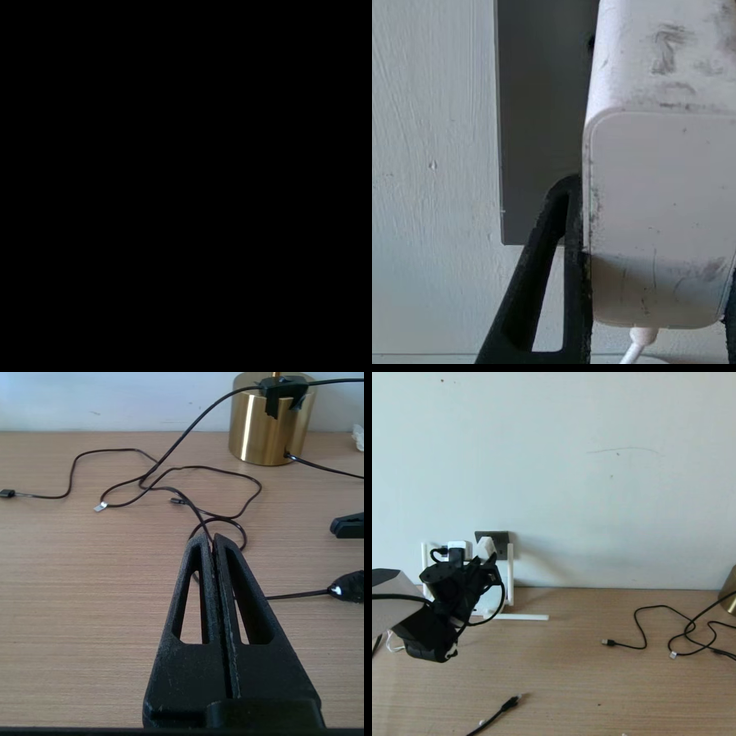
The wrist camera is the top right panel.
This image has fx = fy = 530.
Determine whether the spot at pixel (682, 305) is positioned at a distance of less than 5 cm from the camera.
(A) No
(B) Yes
(A)
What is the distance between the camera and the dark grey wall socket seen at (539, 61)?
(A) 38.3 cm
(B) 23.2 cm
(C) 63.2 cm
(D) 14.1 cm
(D)
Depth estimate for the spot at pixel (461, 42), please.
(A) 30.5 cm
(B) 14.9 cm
(B)
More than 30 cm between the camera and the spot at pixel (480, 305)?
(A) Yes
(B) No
(B)
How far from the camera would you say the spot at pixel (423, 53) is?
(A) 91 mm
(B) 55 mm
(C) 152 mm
(C)
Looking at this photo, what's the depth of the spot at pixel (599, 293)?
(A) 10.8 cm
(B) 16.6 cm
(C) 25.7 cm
(A)
